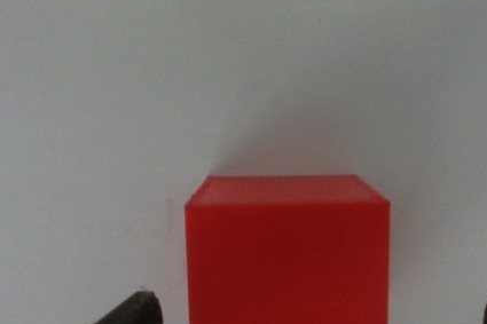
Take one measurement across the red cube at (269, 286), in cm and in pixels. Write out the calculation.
True span ≈ 4.8 cm
Endpoints: (188, 290), (389, 282)
Span in the image = √((389 − 188)² + (290 − 282)²) = 201 px
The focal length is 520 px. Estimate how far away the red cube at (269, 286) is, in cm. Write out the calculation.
Depth = focal length × true span / span in the image = 520 × 4.8 / 201 = 12.4 cm
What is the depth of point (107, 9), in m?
0.156
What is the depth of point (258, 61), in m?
0.160
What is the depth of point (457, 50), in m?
0.162
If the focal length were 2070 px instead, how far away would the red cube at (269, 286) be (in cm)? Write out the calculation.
Depth = focal length × true span / span in the image = 2070 × 4.8 / 201 = 49.4 cm
